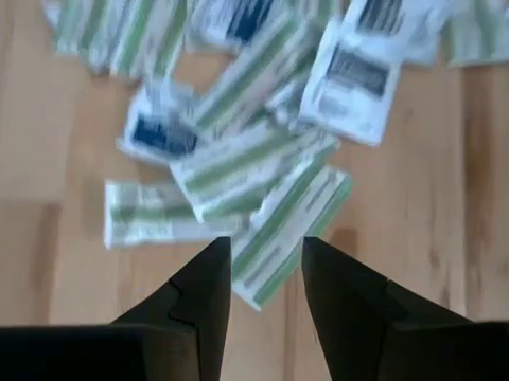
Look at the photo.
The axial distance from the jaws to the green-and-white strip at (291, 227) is 7.3 centimetres.
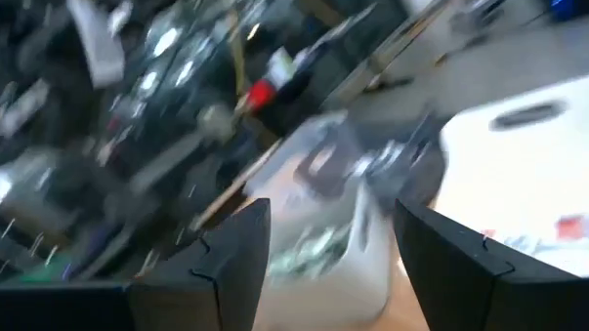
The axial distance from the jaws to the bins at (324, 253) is 20.3 centimetres.
